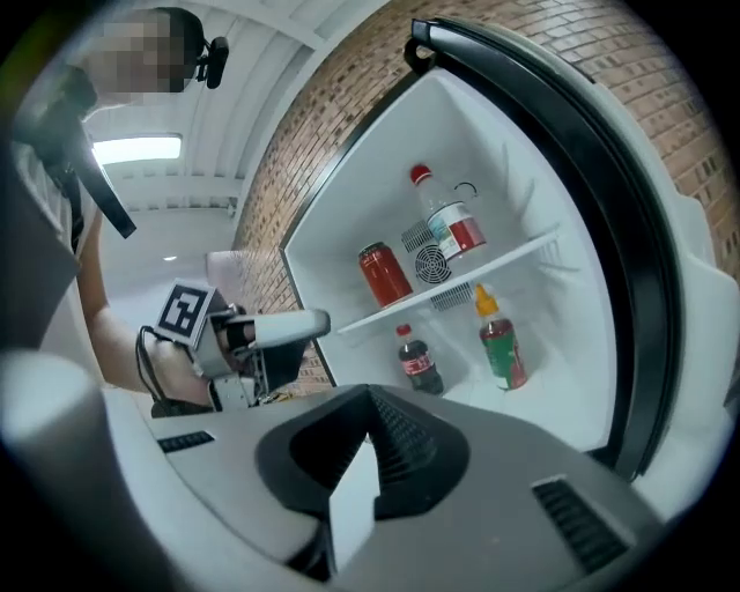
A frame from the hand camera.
> From the camera, how far is the cola bottle at pixel [417, 361]?
[A] 306 millimetres
[B] 593 millimetres
[C] 1149 millimetres
A
> What's the distance from my viewpoint to the point at [427, 337]?
[A] 393 millimetres
[B] 181 millimetres
[C] 38 millimetres
[D] 83 millimetres
A
> Measure the straight-line distance from the point at [350, 363] to the point at [369, 359].
[A] 92 millimetres
[B] 173 millimetres
[C] 49 millimetres
C
> Depth to the point at [412, 213], please.
[A] 348 millimetres
[B] 638 millimetres
A
> From where this photo was taken, how far away is the point at [375, 345]?
[A] 247 millimetres
[B] 392 millimetres
[C] 156 millimetres
B
> How far from the camera would you say the point at [380, 215] is?
[A] 335 millimetres
[B] 732 millimetres
A
> Please determine whether the point at [350, 363] is closer to the camera than the point at [294, 208].
[A] No
[B] Yes
B
> Find the depth of the point at [369, 359].
[A] 221 millimetres
[B] 369 millimetres
[C] 133 millimetres
B
